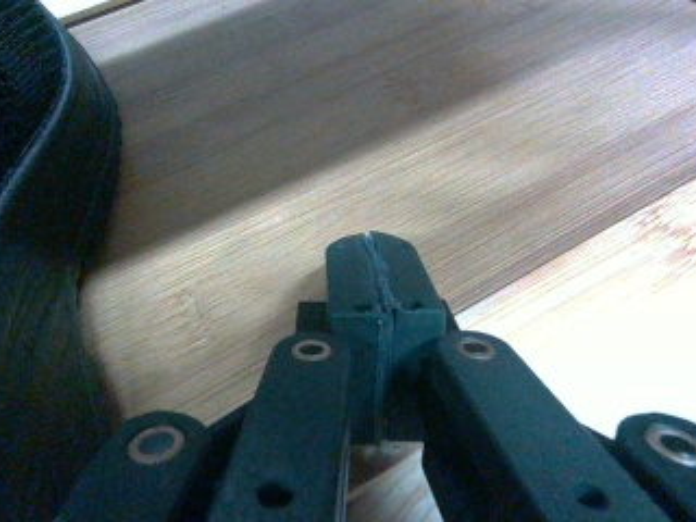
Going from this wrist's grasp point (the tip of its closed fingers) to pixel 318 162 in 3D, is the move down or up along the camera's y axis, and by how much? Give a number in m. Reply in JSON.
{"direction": "up", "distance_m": 0.038}

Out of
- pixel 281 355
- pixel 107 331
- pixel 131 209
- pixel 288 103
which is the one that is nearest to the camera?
pixel 281 355

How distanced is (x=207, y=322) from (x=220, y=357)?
10mm

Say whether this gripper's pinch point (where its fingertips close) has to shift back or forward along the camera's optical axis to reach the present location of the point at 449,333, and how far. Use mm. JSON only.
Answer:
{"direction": "back", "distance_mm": 37}

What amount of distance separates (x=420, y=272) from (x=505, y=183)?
2.49 inches

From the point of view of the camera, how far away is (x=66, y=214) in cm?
11.9

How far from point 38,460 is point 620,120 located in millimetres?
169

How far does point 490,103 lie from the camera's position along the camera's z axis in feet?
0.502

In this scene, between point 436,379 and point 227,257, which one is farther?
point 227,257

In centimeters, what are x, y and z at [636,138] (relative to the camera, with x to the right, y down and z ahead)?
(8.4, -3.6, 14.2)

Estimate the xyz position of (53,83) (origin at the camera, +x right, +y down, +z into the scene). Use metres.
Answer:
(-0.082, -0.050, 0.127)

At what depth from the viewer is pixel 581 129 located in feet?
0.475

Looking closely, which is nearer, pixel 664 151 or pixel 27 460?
pixel 27 460

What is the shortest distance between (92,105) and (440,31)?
122 millimetres

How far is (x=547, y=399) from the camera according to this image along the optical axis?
6.2 centimetres

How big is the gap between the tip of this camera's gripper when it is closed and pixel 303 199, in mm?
38

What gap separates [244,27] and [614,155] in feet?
0.457

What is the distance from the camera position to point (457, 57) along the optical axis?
0.542 feet

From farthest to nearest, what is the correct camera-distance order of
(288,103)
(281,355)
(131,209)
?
1. (288,103)
2. (131,209)
3. (281,355)

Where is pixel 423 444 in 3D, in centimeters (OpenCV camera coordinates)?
(1.2, 3.0, 7.9)

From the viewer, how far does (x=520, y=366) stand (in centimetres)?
6.9

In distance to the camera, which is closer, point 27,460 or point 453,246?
point 27,460

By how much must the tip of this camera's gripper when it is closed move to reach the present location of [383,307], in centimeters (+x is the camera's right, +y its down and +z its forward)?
(0.3, 0.0, -3.6)

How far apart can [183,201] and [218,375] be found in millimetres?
56

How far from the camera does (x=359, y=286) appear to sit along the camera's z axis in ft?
0.274

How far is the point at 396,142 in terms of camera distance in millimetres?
146

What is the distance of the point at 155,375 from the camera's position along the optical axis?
0.362 ft
